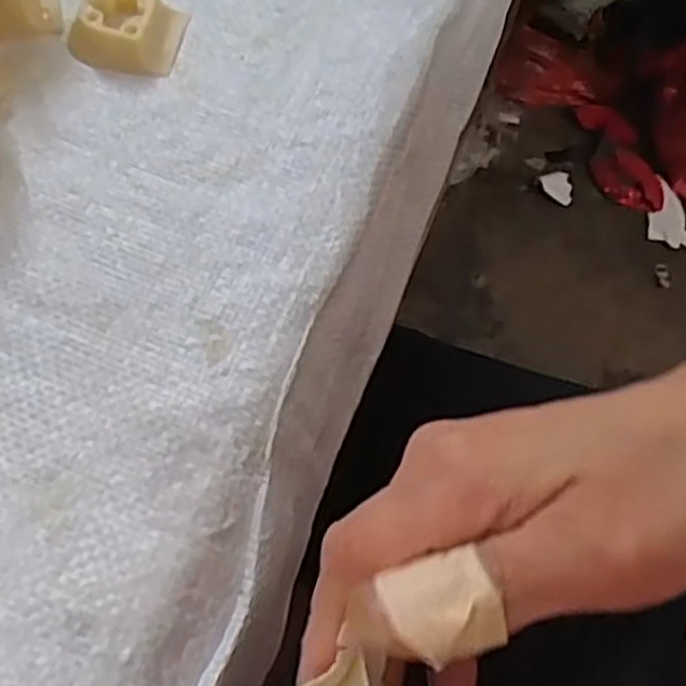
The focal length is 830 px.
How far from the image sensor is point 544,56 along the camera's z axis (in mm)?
1237

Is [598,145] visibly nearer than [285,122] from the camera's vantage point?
No

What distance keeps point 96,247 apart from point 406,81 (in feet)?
0.47

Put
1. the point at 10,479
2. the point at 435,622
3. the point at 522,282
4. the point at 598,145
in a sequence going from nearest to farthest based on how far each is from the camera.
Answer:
1. the point at 435,622
2. the point at 10,479
3. the point at 522,282
4. the point at 598,145

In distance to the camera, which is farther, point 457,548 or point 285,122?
point 285,122

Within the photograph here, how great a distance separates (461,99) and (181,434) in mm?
231

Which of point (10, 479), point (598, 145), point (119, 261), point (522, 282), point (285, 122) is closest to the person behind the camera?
point (10, 479)

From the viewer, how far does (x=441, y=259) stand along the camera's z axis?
1.12m

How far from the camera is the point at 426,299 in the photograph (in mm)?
1088

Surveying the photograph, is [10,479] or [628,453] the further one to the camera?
[10,479]

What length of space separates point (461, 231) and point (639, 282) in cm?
25.8

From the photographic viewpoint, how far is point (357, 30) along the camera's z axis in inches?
13.73

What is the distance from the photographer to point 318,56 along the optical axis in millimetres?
340

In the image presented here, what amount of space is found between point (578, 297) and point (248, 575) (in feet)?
3.14

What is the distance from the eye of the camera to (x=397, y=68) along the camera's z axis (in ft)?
1.11

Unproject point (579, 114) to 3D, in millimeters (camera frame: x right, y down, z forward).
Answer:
(367, -354, 1269)

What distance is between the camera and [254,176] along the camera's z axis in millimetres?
312

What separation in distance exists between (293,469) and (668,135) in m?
1.14

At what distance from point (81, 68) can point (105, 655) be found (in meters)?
0.23

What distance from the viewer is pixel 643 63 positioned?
1.25m

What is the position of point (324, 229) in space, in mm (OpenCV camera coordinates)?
(-7, -42, 303)

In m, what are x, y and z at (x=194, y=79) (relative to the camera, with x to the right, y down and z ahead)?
(-0.061, -0.108, 0.332)

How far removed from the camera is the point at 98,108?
326 millimetres
